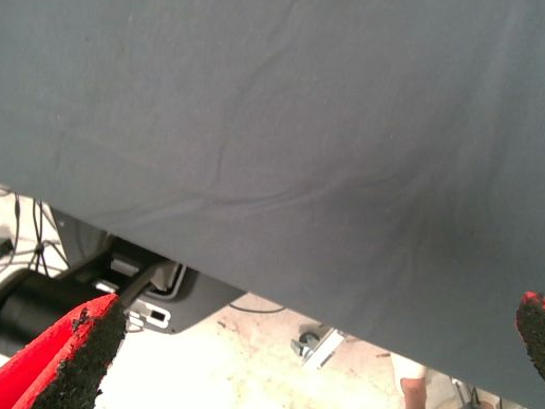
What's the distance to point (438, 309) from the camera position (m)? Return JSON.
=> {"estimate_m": 0.330}
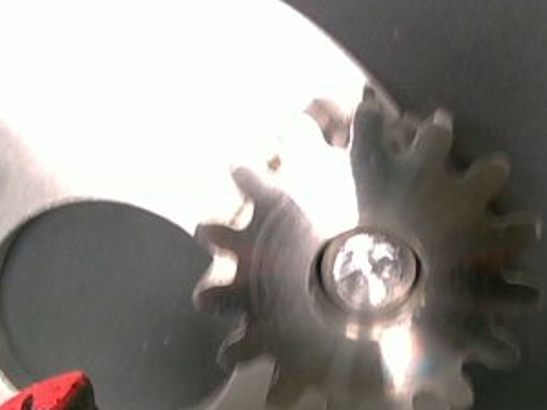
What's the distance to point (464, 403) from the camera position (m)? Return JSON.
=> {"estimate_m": 0.101}
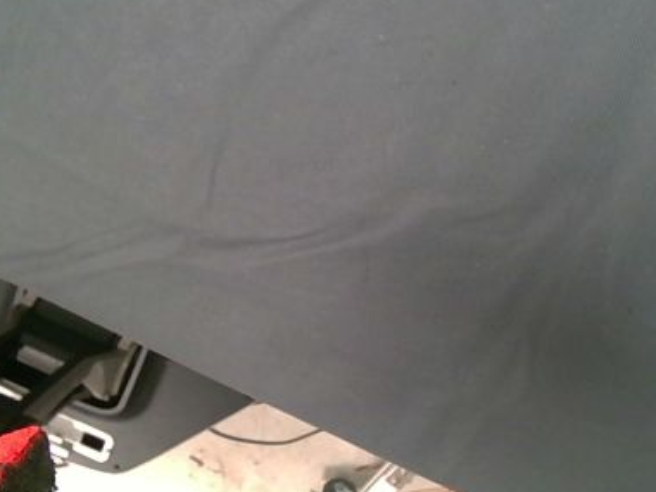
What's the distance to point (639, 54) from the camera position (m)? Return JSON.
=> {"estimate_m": 0.269}
